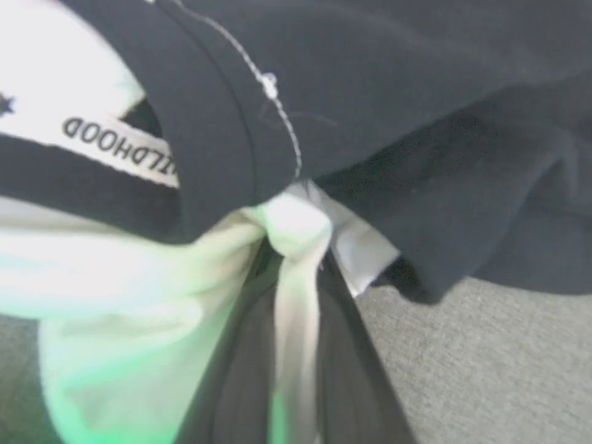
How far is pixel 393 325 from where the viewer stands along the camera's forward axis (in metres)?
0.12

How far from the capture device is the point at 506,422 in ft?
0.38

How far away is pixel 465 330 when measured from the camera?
4.71 inches

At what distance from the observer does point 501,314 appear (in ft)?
0.40

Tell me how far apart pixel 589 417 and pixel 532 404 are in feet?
0.10

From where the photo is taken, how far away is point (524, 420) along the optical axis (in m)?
0.12

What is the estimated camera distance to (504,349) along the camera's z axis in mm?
121

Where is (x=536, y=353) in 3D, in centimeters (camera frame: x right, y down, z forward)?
(9.6, 5.3, 12.3)

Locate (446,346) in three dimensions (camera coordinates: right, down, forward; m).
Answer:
(0.057, 0.047, 0.118)

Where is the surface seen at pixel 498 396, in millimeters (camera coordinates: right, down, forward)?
(77, 67, 118)

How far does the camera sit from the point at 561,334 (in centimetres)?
12.5

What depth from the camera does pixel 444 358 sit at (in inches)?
4.61

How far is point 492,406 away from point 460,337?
0.03 m

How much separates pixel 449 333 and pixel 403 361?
0.070 ft

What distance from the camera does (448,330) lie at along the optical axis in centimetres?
11.9

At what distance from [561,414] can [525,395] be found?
0.02m
